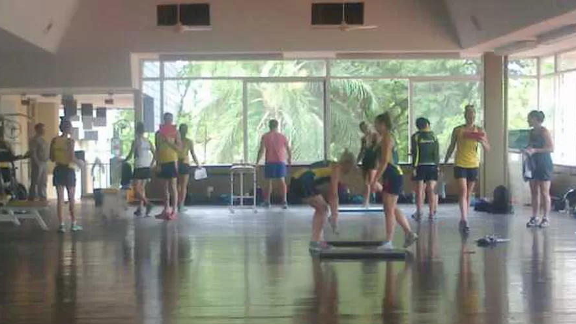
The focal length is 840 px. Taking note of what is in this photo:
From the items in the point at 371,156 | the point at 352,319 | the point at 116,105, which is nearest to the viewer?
the point at 352,319

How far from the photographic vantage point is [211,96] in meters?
17.4

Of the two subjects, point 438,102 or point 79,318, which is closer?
point 79,318

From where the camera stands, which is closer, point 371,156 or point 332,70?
point 371,156

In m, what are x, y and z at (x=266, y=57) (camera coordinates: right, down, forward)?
(-0.44, -2.11, 17.03)

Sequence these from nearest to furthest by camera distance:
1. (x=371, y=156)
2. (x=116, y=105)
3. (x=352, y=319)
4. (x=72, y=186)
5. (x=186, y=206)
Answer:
(x=352, y=319), (x=371, y=156), (x=72, y=186), (x=186, y=206), (x=116, y=105)

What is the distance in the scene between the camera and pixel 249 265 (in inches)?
326

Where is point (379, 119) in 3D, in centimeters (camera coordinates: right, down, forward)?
(97, -45, 888)

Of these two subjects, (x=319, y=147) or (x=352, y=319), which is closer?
(x=352, y=319)

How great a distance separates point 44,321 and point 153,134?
1153 cm

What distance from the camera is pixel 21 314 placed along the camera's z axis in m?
6.14

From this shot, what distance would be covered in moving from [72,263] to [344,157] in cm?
296

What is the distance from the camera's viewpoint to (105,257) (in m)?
8.92

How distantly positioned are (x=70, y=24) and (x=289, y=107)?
4.62 meters

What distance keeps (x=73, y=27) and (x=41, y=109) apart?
5.36 meters

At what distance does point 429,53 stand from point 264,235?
293 inches

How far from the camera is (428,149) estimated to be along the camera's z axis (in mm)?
11951

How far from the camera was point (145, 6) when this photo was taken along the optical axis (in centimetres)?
1599

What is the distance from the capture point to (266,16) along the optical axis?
16069 millimetres

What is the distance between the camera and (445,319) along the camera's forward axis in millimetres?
5801

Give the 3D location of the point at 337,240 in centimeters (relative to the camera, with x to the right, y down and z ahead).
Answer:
(58, 93, 1001)

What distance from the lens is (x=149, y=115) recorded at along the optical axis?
55.6ft

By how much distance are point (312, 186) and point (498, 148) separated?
343 inches
